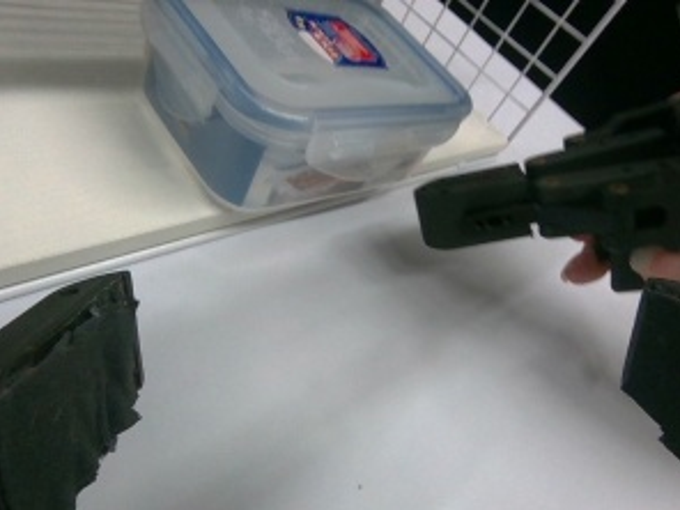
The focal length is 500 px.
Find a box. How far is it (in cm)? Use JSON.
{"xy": [308, 93], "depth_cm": 16.9}
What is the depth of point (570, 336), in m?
0.260
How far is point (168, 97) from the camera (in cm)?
18.6
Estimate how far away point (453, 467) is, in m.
0.179
